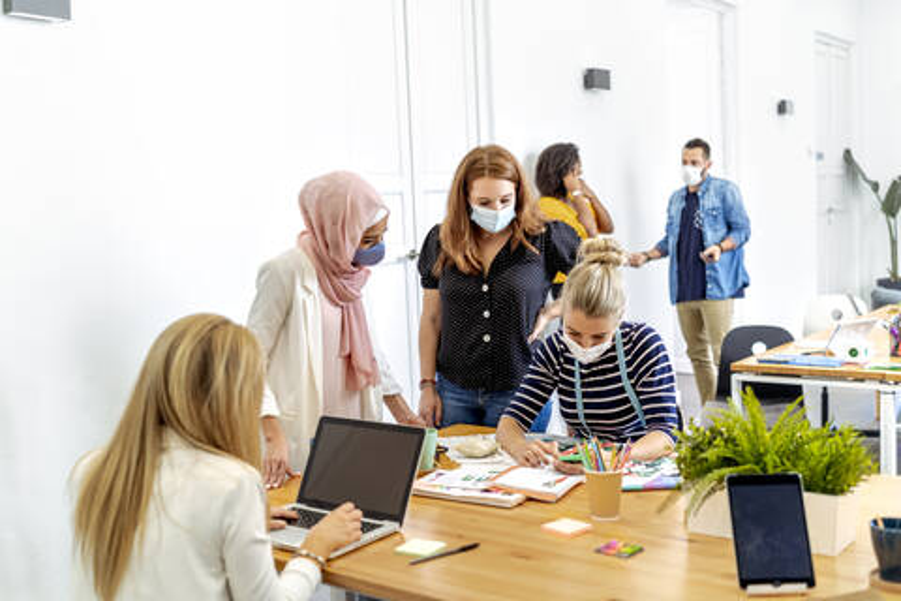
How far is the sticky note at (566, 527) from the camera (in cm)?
199.2
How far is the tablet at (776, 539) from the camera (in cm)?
169.6
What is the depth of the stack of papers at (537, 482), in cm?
226.6
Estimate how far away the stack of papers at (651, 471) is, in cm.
228.7
